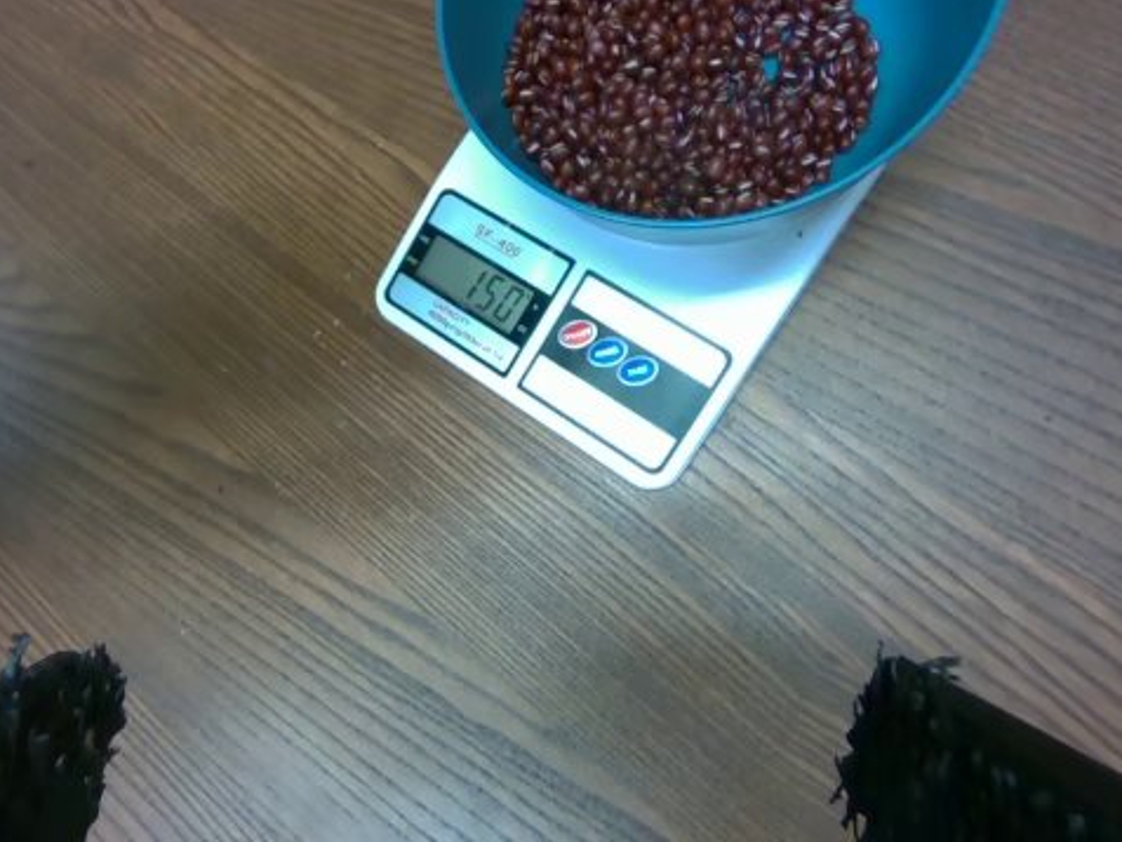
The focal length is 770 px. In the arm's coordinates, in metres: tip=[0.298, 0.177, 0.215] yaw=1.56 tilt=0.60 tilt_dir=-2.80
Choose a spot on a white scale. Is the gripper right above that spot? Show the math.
White scale: at (608, 325)
Where the gripper would land: (621, 569)
Offset right in the image ~ -0.002 m
Offset up in the image ~ 0.097 m
Image right, in the arm's axes = (cos(yaw), sin(yaw)) = (cos(1.56), sin(1.56)) = (0.011, 1.000)
Image up, in the arm's axes = (-sin(yaw), cos(yaw)) = (-1.000, 0.011)
Move = offset right * image right + offset up * image up = -0.002 * (0.011, 1.000) + 0.097 * (-1.000, 0.011) = (-0.097, -0.001) m
Target = tip + move = (0.298, 0.177) + (-0.097, -0.001) = (0.201, 0.176) m
Length of the move = sqrt((-0.097)**2 + (-0.001)**2) = 0.097 m
Lined up (within 0.02 m)? 0.097 >= 0.02, so no
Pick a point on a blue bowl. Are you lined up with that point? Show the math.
Blue bowl: at (932, 29)
Where the gripper would land: (621, 569)
Offset right in the image ~ 0.107 m
Offset up in the image ~ 0.176 m
Image right, in the arm's axes = (cos(yaw), sin(yaw)) = (cos(1.56), sin(1.56)) = (0.011, 1.000)
Image up, in the arm's axes = (-sin(yaw), cos(yaw)) = (-1.000, 0.011)
Move = offset right * image right + offset up * image up = 0.107 * (0.011, 1.000) + 0.176 * (-1.000, 0.011) = (-0.175, 0.109) m
Target = tip + move = (0.298, 0.177) + (-0.175, 0.109) = (0.123, 0.286) m
Length of the move = sqrt((-0.175)**2 + 0.109**2) = 0.206 m
Lined up (within 0.02 m)? 0.206 >= 0.02, so no
